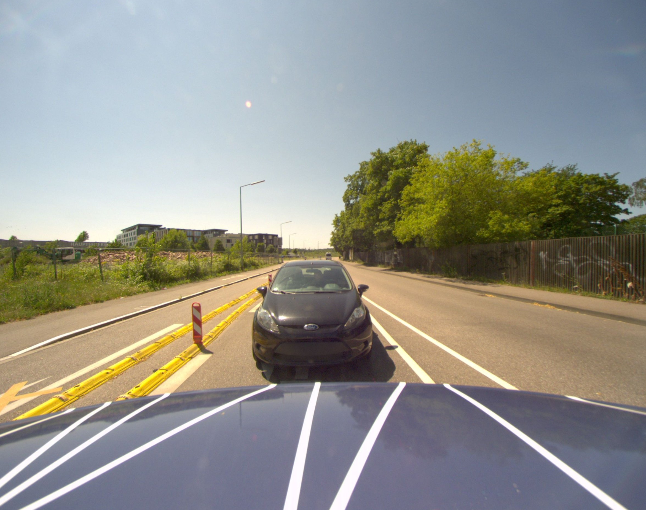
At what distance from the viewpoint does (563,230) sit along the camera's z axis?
46213 millimetres

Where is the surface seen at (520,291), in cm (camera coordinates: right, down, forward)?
(841, 153, 1080)

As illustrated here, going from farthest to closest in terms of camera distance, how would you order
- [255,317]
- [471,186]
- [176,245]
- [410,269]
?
[176,245]
[410,269]
[471,186]
[255,317]

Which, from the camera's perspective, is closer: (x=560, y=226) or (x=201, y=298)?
(x=201, y=298)

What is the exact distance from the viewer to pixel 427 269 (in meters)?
19.8

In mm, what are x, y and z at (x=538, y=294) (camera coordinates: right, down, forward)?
(8437, 1538, 9987)

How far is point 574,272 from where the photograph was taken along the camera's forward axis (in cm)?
942

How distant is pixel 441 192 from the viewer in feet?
47.0

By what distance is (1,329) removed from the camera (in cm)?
566

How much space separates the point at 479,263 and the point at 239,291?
13.1m

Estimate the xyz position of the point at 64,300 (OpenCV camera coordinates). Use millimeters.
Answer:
(-8904, 1559, 8478)

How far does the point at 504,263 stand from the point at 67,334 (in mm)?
16290

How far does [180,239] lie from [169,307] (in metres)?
64.0

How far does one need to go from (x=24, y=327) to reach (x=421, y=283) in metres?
15.8

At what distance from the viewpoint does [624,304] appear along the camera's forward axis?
7726 mm

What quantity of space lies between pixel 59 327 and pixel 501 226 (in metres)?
17.6

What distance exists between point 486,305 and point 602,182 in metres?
57.5

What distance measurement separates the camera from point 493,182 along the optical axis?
48.9 ft

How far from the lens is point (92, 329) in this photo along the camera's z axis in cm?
573

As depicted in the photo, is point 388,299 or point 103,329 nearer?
point 103,329

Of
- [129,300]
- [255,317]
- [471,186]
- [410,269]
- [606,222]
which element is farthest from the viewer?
[606,222]

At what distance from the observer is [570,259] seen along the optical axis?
958cm

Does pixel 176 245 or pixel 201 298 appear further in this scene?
pixel 176 245
